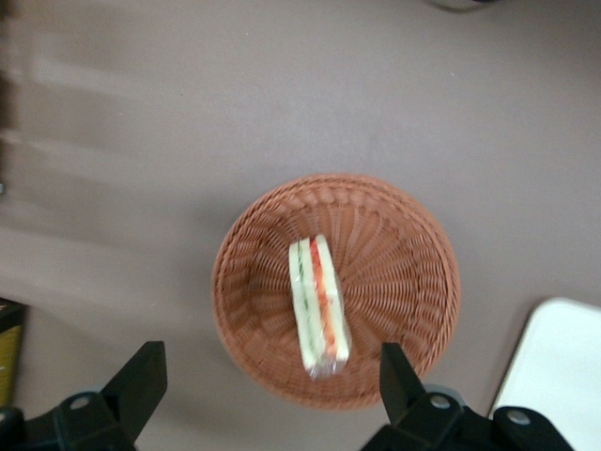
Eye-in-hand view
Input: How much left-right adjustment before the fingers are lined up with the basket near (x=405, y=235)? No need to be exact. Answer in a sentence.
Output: The lateral offset of the basket from the gripper fingertips is 14 centimetres right.
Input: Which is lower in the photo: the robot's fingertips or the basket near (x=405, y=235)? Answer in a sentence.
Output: In the photo, the robot's fingertips appear lower than the basket near (x=405, y=235).
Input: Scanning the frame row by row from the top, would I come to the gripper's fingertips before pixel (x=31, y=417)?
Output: Yes.
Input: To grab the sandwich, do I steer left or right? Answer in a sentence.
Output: Measured against the claw, the sandwich lies right.
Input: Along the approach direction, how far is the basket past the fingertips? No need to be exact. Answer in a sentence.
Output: Depth-wise, along the approach, the basket lies in front of the fingers by 29 centimetres.
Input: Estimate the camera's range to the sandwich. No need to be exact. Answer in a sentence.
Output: The camera sees the sandwich at a depth of 39 centimetres.
